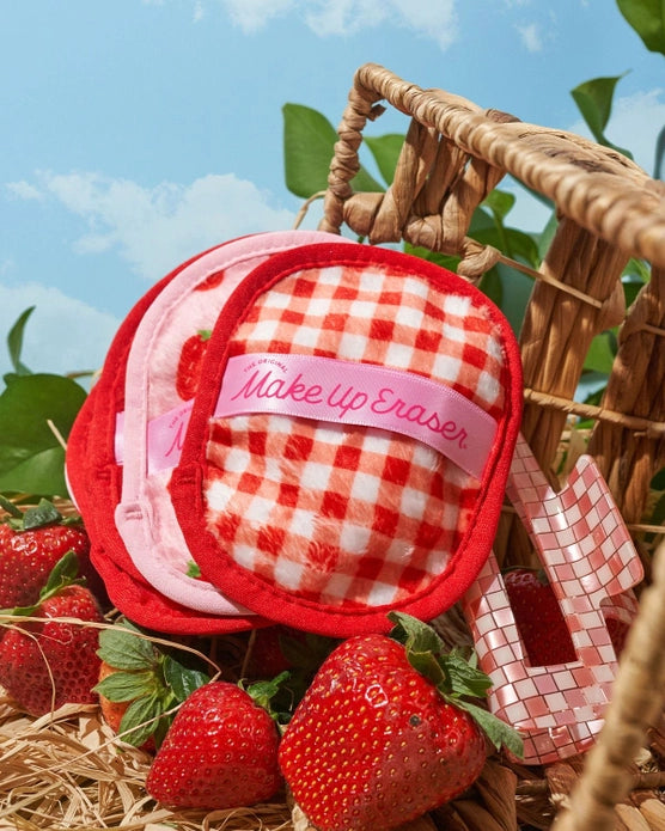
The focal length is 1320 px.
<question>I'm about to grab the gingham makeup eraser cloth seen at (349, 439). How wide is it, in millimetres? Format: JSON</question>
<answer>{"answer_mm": 97}</answer>
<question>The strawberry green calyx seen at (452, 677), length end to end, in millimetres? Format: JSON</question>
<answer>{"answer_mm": 54}</answer>
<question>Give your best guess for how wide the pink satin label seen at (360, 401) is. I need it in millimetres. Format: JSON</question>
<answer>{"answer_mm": 18}</answer>
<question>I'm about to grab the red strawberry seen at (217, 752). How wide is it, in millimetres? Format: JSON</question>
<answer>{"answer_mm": 39}</answer>
